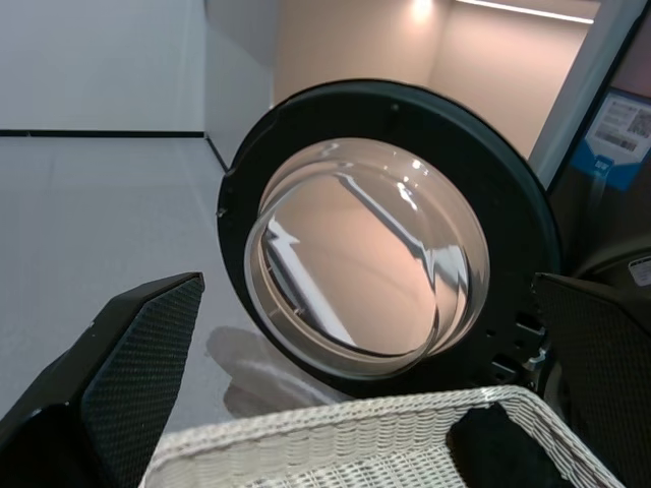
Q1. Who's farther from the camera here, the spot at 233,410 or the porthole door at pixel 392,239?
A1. Of the two, the spot at 233,410 and the porthole door at pixel 392,239, the farther is the spot at 233,410.

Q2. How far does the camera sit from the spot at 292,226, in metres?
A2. In this image, the depth of the spot at 292,226 is roughly 0.459 m.

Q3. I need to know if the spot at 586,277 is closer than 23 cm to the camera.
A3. No

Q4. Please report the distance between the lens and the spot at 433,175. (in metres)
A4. Looking through the camera, the spot at 433,175 is about 0.401 m away.

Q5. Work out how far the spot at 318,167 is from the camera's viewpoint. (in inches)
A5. The depth of the spot at 318,167 is 16.9 in.

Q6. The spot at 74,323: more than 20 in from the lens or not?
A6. Yes

